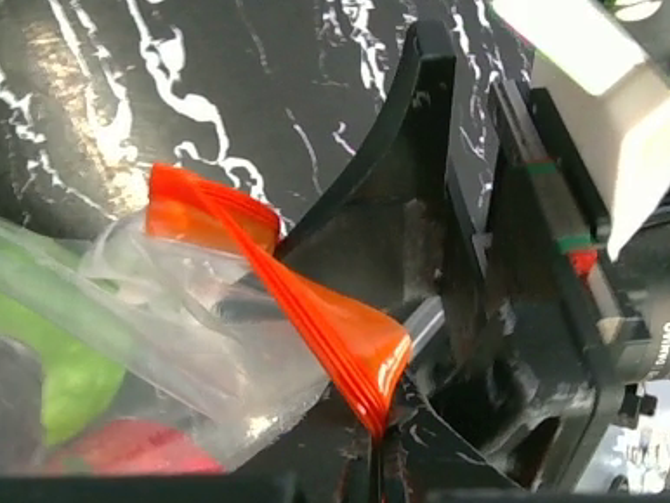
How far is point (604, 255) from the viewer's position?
0.14 meters

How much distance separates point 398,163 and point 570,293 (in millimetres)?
81

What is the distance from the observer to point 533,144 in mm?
155

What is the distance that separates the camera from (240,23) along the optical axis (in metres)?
0.35

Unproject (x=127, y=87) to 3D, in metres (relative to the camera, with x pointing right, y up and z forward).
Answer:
(-0.091, 0.073, 0.311)

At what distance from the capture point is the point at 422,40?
0.18m

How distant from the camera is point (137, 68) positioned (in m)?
0.31

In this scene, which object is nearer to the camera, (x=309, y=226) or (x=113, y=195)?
(x=309, y=226)

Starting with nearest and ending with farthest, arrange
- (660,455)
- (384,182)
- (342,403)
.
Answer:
(342,403)
(384,182)
(660,455)

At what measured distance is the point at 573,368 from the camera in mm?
115

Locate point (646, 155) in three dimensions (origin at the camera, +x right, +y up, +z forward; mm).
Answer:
(61, 19, 128)

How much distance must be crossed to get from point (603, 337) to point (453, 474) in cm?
6.3

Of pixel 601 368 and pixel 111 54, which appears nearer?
pixel 601 368

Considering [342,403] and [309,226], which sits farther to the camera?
[309,226]

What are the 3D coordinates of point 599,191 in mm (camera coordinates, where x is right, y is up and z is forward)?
(56, 13, 139)

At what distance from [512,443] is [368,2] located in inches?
13.83

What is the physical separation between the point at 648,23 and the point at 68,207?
0.25 metres

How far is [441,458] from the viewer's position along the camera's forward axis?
84 mm

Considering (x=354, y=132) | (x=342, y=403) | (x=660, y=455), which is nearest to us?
(x=342, y=403)

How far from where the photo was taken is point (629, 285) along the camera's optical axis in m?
0.16

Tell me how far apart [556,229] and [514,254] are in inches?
0.76

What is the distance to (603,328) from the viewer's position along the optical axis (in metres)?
0.13

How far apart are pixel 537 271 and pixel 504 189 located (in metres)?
0.03
